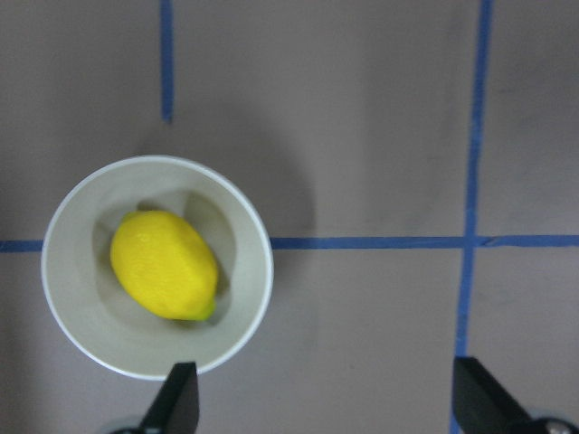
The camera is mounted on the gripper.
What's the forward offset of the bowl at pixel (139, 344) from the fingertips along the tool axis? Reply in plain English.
In the gripper's forward direction, the gap from the tips to the bowl measures 145 millimetres.
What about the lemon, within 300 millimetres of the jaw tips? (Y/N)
Y.
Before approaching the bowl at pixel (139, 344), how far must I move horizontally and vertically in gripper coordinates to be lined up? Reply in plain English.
The sideways and vertical offset from the gripper's axis to the bowl at pixel (139, 344) is 124 millimetres to the left and 53 millimetres down.
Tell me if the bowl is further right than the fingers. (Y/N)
N.
